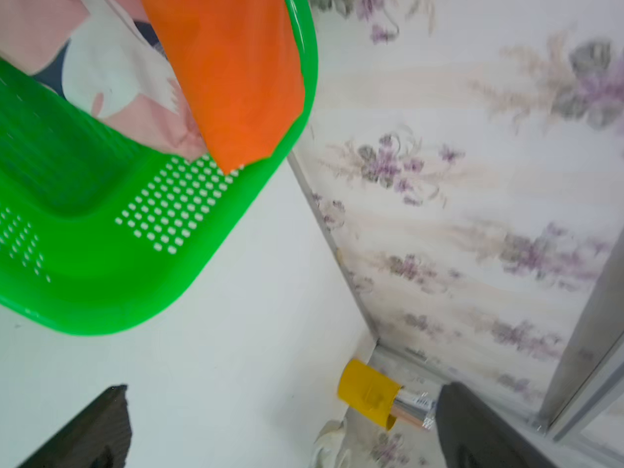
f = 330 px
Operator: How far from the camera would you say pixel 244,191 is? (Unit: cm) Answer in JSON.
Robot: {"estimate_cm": 24.5}
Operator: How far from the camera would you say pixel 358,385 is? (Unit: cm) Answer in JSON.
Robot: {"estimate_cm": 73.9}
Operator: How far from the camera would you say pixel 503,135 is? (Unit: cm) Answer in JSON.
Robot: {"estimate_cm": 29.8}
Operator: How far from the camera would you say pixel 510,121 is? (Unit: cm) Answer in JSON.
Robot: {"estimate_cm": 28.4}
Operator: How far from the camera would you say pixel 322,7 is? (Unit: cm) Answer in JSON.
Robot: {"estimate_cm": 27.3}
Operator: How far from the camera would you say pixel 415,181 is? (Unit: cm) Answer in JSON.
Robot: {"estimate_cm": 39.2}
